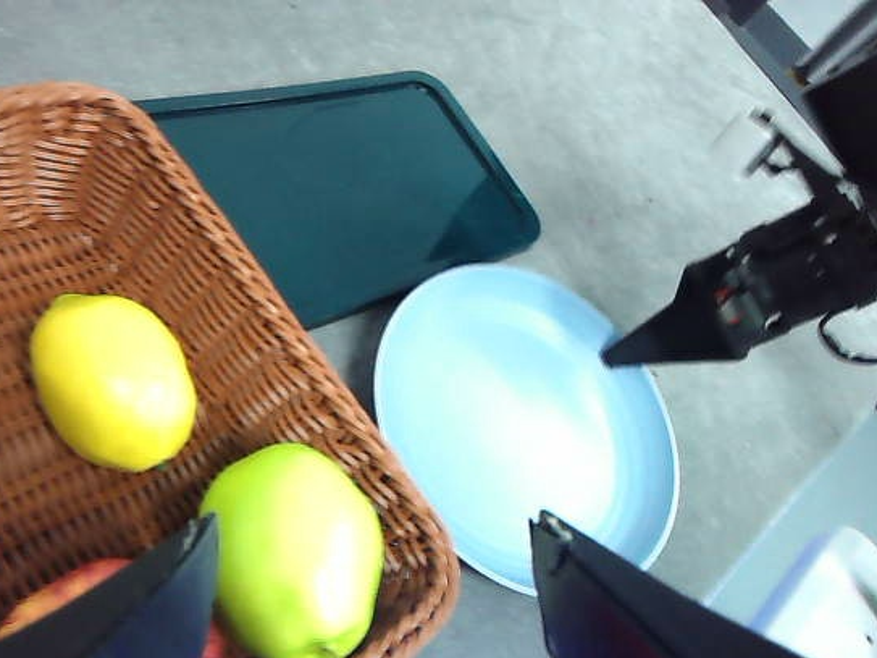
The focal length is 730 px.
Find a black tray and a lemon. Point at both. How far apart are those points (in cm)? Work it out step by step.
Black tray: at (333, 178), depth ~ 46.9 cm
Lemon: at (113, 382), depth ~ 28.1 cm
Difference across the image ~ 15.1 cm
Depth difference = 46.9 - 28.1 = 18.8 cm
Distance = sqrt(difference across the image**2 + depth difference**2) = sqrt(15.1**2 + 18.8**2) = 24.1 cm
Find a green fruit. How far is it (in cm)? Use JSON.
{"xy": [296, 553], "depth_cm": 25.8}
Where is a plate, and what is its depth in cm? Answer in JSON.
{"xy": [495, 404], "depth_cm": 44.5}
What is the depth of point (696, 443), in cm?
51.2
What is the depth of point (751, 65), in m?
0.866
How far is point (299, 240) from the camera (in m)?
0.433
